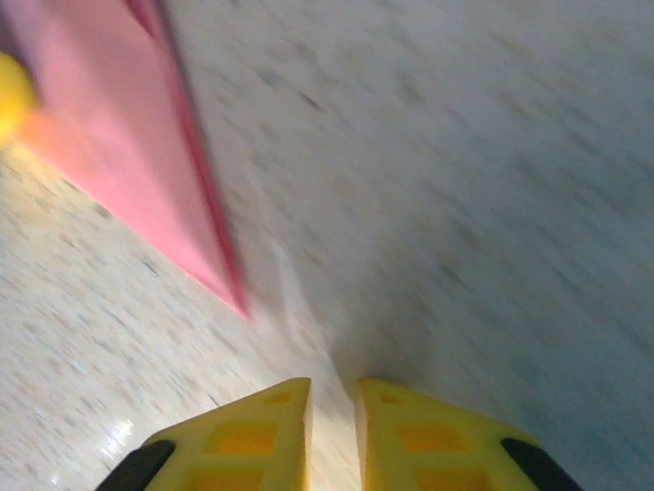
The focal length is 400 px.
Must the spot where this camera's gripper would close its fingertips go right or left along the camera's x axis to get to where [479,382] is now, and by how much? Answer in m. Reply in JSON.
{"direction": "right", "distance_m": 0.030}

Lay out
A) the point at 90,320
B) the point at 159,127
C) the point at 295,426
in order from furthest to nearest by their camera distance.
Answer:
the point at 90,320 → the point at 159,127 → the point at 295,426

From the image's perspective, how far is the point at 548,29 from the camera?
0.217 feet

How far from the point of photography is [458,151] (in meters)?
0.076

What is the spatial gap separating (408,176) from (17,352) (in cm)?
17.6

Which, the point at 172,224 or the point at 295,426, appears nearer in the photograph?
the point at 295,426

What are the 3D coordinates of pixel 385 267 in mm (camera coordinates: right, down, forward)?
(12, 4, 87)

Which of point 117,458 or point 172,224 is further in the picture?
point 117,458

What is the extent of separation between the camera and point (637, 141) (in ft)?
0.210

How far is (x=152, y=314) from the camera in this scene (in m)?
0.122

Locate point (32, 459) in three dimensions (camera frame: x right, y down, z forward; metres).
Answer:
(-0.131, 0.093, 0.175)

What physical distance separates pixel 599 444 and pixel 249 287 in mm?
82

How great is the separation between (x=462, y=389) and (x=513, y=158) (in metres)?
0.048

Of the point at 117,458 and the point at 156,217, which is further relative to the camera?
the point at 117,458

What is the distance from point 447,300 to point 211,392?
0.249ft

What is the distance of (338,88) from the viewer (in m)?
0.084

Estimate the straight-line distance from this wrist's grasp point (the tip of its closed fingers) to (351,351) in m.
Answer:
0.011

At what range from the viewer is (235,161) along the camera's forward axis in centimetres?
9.8

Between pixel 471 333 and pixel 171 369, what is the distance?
0.091m

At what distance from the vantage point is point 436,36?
0.242 ft

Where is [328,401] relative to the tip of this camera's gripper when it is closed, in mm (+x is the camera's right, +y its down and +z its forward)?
(-1, 3, 7)

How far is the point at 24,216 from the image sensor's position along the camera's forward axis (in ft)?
0.468

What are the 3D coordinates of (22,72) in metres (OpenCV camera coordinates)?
(-0.093, -0.054, 0.120)

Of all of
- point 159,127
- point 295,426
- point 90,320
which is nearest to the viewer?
point 295,426

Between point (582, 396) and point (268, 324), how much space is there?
0.070 m

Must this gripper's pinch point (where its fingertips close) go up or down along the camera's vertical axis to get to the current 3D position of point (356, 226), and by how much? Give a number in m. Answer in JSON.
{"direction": "up", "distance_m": 0.040}

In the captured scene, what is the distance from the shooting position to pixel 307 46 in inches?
3.34
